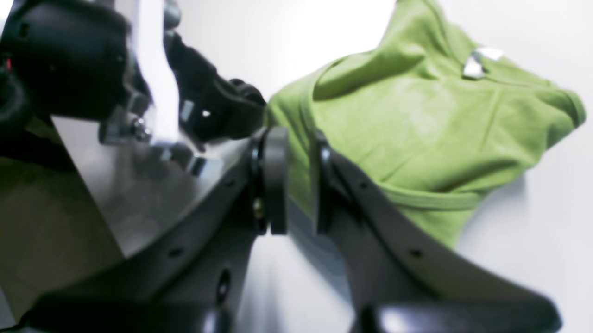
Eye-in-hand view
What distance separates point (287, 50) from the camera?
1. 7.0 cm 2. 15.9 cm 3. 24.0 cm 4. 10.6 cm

3

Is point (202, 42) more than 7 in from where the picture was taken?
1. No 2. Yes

2

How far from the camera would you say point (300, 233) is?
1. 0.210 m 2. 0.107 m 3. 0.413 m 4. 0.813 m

1

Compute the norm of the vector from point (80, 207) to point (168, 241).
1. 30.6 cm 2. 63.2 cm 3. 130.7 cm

3

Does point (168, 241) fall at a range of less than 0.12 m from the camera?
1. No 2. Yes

2

